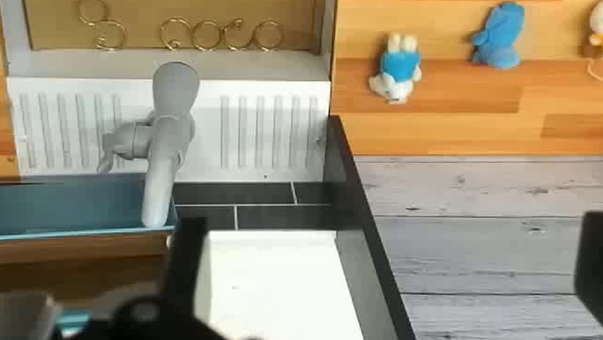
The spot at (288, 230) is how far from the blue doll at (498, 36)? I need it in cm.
28.1
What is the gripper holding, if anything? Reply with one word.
Nothing
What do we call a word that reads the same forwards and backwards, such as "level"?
A word that reads the same in both directions is called a palindrome.
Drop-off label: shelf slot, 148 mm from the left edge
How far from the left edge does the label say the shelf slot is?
The label says the shelf slot is 148 mm from the left edge.
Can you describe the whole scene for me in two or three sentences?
The view shows a small kitchen-like setup with a grey faucet over a blue basin, next to an open white compartment with dark sides. Behind the faucet is a white ridged panel, with gold-coloured rings on a shelf above it. To the right, small plush toys sit on an orange-brown wooden surface beside grey wood planks.
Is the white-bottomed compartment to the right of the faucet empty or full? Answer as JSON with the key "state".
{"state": "empty"}
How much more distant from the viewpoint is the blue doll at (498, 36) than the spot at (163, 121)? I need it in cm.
12.3
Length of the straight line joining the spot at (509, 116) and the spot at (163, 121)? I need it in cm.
37.9
